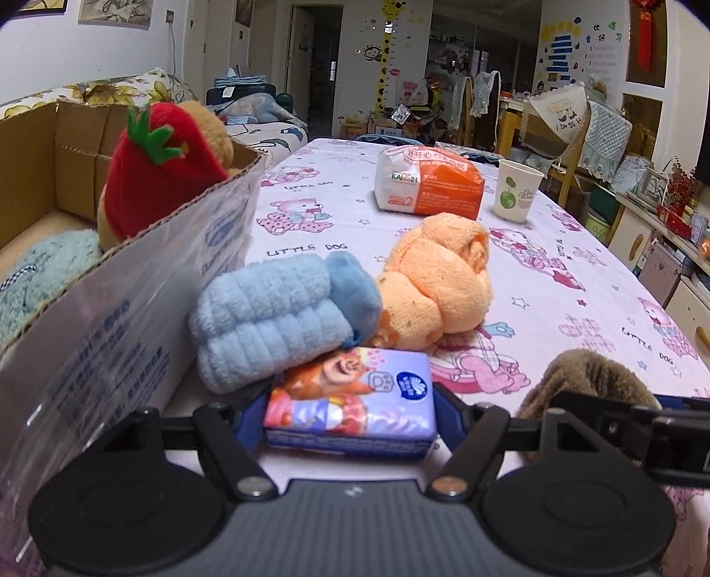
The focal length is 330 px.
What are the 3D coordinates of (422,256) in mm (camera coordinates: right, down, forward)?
(39, -31, 183)

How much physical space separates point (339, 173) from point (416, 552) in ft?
1.649

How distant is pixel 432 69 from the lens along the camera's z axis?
124.32 inches

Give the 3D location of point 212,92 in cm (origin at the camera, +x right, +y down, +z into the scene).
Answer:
(-73.0, -113.4, 134.4)

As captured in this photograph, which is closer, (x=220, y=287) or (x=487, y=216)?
(x=220, y=287)

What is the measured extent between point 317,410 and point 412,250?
0.365 feet

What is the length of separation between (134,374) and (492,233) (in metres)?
0.363

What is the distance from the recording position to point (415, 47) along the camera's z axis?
2.720 m

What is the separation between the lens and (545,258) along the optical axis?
31.6 cm

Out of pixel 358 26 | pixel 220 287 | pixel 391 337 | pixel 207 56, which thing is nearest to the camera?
pixel 220 287

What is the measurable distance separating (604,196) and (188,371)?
73.83 inches

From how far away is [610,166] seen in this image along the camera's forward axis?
4.005ft

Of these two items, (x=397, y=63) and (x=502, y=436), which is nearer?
(x=502, y=436)

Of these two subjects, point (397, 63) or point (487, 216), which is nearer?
point (487, 216)

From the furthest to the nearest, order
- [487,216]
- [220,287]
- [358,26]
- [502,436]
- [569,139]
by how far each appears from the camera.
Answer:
1. [358,26]
2. [569,139]
3. [487,216]
4. [220,287]
5. [502,436]

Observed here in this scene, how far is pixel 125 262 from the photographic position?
2.65 inches

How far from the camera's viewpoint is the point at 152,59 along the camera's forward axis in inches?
41.80

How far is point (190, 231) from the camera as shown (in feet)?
0.321

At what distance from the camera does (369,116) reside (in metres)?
3.225

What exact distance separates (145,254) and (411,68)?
3.903 m

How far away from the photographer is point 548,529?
0.135ft

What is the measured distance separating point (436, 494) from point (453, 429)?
54 millimetres

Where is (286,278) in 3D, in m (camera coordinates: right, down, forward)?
(-0.026, -0.013, 0.130)
